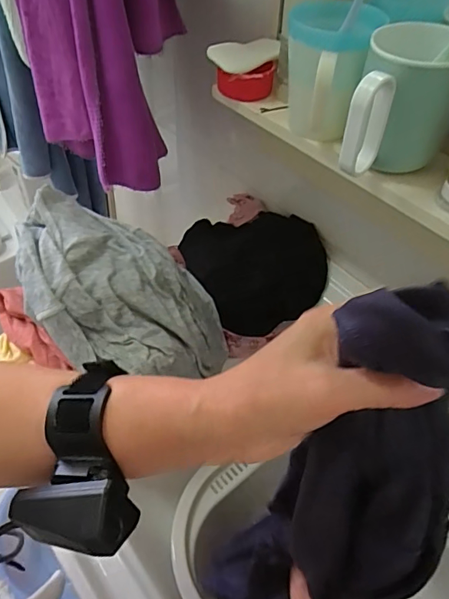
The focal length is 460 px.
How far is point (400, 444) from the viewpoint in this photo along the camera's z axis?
23.3 cm

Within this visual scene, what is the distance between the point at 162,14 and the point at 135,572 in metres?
0.59

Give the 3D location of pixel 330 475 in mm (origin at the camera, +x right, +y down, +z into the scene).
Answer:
(59, 98, 263)

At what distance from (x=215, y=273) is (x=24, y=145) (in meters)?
0.39

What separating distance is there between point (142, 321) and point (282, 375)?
287mm

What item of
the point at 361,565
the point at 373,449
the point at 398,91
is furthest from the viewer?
the point at 398,91

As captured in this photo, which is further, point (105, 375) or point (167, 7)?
point (167, 7)

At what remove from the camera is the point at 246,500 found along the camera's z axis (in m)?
0.54

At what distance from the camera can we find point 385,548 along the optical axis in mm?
264

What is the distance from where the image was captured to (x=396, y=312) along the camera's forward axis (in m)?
0.19

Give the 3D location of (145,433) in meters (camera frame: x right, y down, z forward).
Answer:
(-0.043, 0.074, 0.257)

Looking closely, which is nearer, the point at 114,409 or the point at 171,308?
the point at 114,409

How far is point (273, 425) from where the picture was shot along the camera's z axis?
23.5 centimetres

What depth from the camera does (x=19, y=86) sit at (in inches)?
26.42

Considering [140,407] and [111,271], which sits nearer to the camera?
[140,407]

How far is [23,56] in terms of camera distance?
61.5cm

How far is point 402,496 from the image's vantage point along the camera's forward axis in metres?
0.24

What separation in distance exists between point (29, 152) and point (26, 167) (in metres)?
0.03

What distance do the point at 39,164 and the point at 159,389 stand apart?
62.3 centimetres

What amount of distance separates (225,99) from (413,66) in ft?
0.78

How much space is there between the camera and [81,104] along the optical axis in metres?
0.60

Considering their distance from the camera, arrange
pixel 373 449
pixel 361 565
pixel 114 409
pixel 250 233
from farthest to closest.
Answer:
pixel 250 233
pixel 361 565
pixel 114 409
pixel 373 449

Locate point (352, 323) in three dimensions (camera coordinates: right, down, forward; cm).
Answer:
(5.7, 1.1, 20.8)
